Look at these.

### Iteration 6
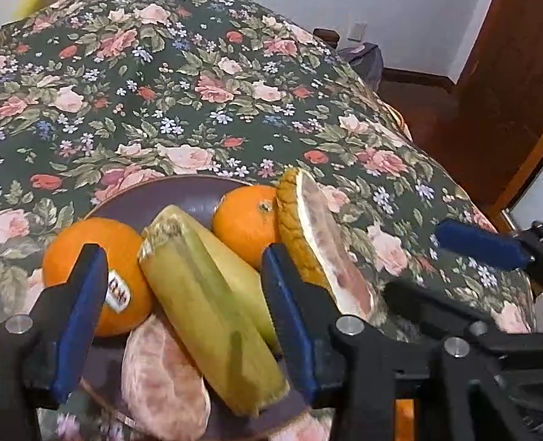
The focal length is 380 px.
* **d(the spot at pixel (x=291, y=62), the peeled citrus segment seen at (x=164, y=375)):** 0.472 m
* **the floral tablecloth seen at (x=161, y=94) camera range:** 0.413 m
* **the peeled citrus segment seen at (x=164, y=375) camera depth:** 0.178 m
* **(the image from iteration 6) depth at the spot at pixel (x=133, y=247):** 0.190 m

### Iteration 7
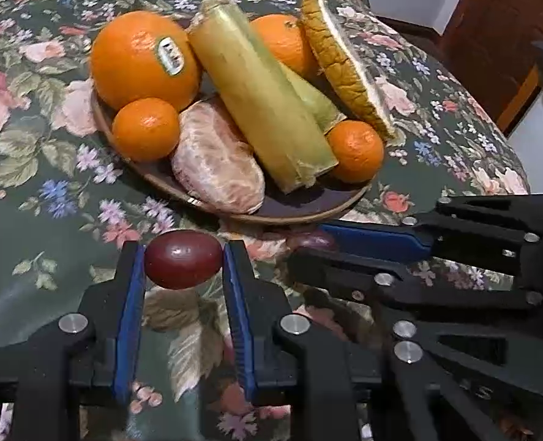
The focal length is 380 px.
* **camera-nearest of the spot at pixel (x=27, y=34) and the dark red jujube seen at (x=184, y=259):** the dark red jujube seen at (x=184, y=259)
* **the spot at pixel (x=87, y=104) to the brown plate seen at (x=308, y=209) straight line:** 0.145 m
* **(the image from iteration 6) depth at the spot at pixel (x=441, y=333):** 0.138 m
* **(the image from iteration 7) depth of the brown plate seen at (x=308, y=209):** 0.205 m
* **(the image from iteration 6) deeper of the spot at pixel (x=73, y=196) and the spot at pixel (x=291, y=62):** the spot at pixel (x=291, y=62)
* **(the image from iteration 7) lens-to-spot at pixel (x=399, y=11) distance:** 1.909 m
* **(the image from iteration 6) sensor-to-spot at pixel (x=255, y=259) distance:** 0.236 m
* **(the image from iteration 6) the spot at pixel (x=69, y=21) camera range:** 0.447 m
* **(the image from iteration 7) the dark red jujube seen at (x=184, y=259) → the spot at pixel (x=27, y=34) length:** 0.253 m
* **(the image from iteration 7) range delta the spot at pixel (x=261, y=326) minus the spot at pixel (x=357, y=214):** -0.136 m
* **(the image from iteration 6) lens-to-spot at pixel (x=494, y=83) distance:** 1.810 m
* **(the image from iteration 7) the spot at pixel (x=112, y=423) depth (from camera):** 0.117 m
